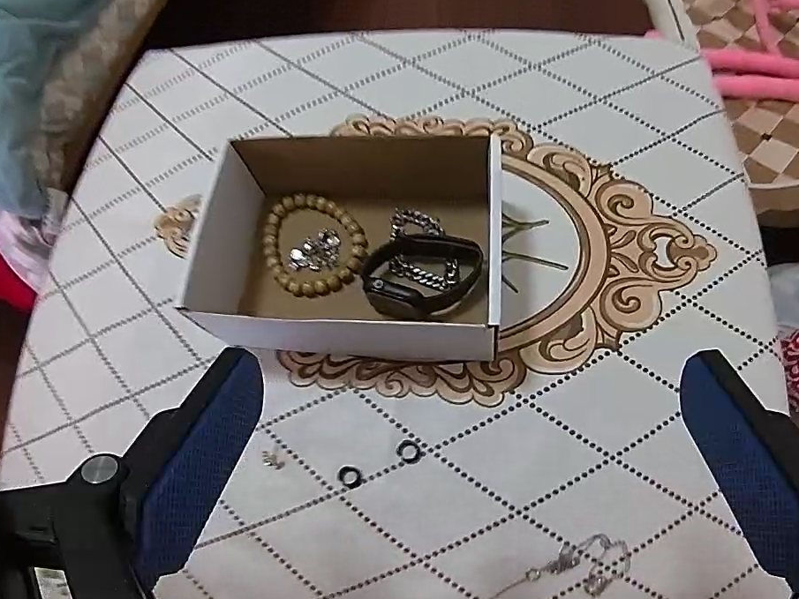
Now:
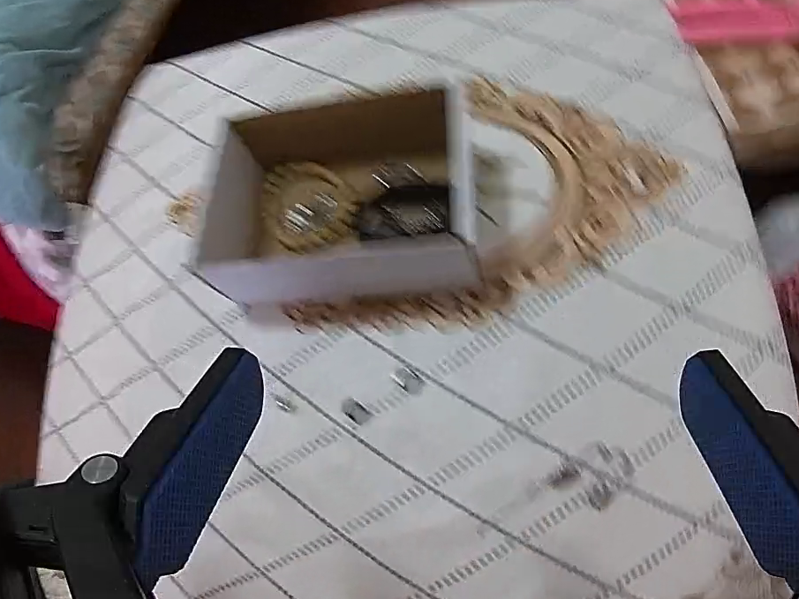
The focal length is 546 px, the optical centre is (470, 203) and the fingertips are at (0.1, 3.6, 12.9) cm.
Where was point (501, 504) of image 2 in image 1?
[495, 584]
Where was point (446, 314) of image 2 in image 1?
[453, 384]
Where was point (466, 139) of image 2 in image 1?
[495, 199]
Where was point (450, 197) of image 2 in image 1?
[471, 258]
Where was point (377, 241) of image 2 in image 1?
[386, 296]
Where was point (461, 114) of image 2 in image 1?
[490, 168]
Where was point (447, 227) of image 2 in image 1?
[464, 291]
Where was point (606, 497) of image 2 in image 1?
[601, 585]
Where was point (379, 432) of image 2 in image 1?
[373, 500]
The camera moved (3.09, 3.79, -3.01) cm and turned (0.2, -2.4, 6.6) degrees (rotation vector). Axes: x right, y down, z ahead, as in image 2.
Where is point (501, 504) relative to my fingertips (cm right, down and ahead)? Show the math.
In image 1: (495, 584)
Lens distortion: too large to triangulate
Depth by eye ≈ 27.8 cm
Right of the camera ≈ 1.8 cm
Down from the camera ≈ 17.2 cm
Offset = (right, down, depth) − fingertips = (1.8, 17.2, 27.8) − (0.1, 3.6, 12.9) = (1.7, 13.6, 14.9) cm
If I closed now, would that point be between the fingertips? no
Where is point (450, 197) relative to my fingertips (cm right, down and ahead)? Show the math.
In image 1: (471, 258)
Lens distortion: small
Without the rotation = (471, 258) rotated by (-0.2, 2.4, -6.6) degrees = (500, 258)
Shift in y = 258 − 197 = 61 px
Pixels from centre = 258 − 203 = 55 px
Depth = (focal length × move down − pixels from centre × move ahead) ÷ shift = (546 × 3.79 − 55 × (-3.01)) ÷ 61 = (2069.34 − (-165.55)) ÷ 61 = 2234.89 ÷ 61 = 36.6 cm
Right of the camera = (x − centre x) × depth ÷ focal length = (450 − 470) × 36.6 ÷ 546 = -1.3 cm
Down from the camera = (y − centre y) × depth ÷ focal length = (197 − 203) × 36.6 ÷ 546 = -0.4 cm
Offset = (right, down, depth) − fingertips = (-1.3, -0.4, 36.6) − (0.1, 3.6, 12.9) = (-1.4, -4.0, 23.7) cm
If I closed now, would that point be between the fingertips? no
